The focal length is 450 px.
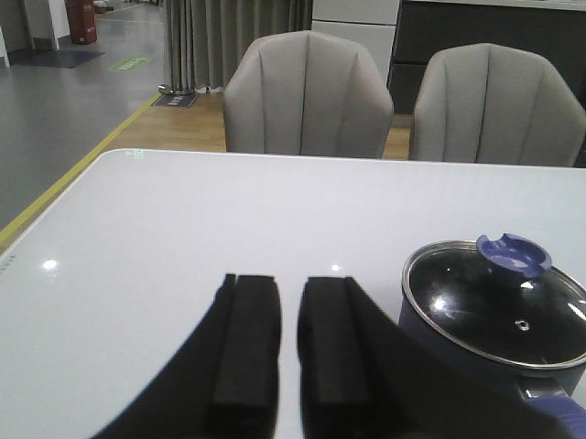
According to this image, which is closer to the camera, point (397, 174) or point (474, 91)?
point (397, 174)

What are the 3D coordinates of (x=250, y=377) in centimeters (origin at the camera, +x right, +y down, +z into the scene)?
(-0.8, 3.2, 8.1)

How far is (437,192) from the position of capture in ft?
2.63

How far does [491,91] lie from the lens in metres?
1.32

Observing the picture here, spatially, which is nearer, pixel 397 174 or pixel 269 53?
pixel 397 174

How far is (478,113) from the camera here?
1.34 m

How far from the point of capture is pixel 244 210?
70.9cm

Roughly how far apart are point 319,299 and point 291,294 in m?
0.44

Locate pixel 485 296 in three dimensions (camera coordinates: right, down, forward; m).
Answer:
(0.166, 0.085, 0.392)

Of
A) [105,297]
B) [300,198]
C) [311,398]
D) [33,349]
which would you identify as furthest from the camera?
[300,198]

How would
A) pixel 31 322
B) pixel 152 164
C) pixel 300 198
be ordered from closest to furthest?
pixel 31 322
pixel 300 198
pixel 152 164

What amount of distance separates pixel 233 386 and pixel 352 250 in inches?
21.96

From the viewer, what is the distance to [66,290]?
1.722 ft

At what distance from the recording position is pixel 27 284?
53.1cm

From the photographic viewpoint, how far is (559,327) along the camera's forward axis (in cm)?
37.7

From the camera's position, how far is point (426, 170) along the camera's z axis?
2.903 ft

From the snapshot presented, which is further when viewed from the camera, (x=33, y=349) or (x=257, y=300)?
(x=33, y=349)

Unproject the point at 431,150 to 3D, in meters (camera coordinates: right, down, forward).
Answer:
(0.394, -0.140, 1.288)

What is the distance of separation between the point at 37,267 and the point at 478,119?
3.963ft

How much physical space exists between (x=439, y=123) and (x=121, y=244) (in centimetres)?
96.6

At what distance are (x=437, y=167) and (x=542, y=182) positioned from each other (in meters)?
0.19

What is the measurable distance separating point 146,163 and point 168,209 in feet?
0.61

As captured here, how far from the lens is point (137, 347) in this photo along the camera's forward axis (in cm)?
45.4
